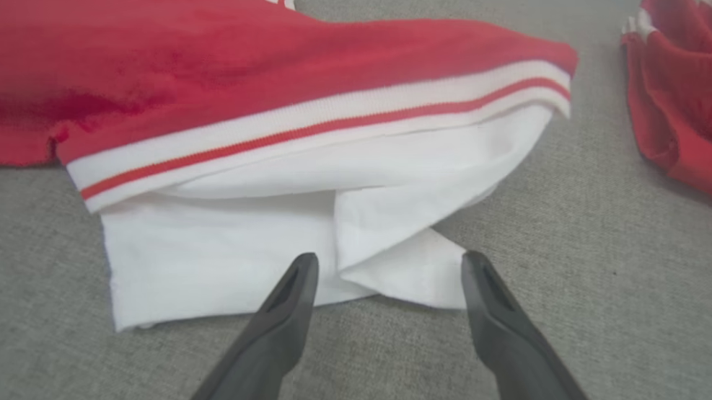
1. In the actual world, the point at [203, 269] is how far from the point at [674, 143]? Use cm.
19.4 cm
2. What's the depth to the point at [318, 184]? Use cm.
10.8 cm
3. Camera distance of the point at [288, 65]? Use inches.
4.6 in
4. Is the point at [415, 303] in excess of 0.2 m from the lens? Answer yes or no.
No
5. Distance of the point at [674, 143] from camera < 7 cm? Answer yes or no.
No
